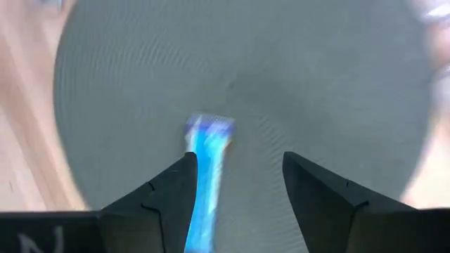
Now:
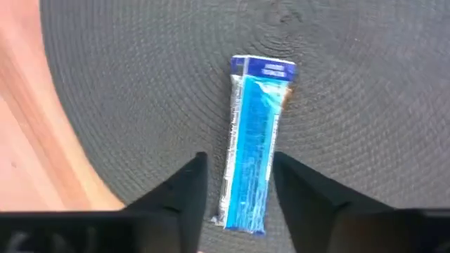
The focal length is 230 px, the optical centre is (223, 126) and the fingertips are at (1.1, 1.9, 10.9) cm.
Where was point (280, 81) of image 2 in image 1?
[221, 135]
